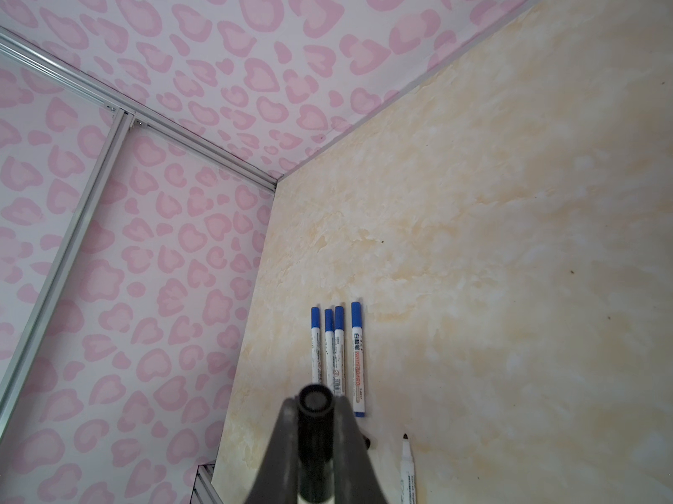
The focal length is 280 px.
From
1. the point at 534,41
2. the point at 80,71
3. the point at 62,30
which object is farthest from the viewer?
the point at 80,71

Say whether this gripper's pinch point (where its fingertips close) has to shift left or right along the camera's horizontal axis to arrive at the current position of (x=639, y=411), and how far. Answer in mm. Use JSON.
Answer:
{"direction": "right", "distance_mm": 208}

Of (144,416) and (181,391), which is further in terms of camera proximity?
(181,391)

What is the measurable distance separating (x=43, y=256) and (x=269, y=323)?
475 mm

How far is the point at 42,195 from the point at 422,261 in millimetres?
742

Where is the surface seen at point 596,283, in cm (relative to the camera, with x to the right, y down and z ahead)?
(20.2, 2.3, 23.9)

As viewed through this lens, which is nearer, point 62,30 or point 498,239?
point 498,239

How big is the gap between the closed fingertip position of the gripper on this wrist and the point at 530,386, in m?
0.236

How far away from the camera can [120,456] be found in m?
0.568

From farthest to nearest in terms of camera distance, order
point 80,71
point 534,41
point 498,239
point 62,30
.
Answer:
point 80,71
point 62,30
point 534,41
point 498,239

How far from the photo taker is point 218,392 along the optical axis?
715 millimetres

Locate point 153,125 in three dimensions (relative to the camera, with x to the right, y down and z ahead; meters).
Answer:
(-0.452, -0.291, 0.660)

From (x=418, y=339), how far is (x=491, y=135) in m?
0.237

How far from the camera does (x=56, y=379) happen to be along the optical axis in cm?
51.6

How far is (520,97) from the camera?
33.3 centimetres

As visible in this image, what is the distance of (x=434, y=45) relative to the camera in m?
0.453

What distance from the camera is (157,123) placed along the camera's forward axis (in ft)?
2.178

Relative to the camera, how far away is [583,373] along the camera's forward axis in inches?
8.99

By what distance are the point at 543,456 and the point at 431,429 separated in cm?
9.3

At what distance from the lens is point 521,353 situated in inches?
10.25

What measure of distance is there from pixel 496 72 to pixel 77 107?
0.808 m

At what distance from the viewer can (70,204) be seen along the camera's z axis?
0.560 meters

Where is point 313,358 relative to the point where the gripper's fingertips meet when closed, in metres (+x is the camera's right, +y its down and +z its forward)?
(-0.029, 0.107, 0.351)

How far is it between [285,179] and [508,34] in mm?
542

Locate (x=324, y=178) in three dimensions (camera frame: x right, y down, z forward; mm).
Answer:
(-29, -148, 611)

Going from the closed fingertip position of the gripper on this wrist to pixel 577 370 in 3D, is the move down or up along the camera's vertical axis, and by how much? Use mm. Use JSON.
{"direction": "down", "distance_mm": 34}

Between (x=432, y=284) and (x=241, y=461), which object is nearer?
(x=432, y=284)
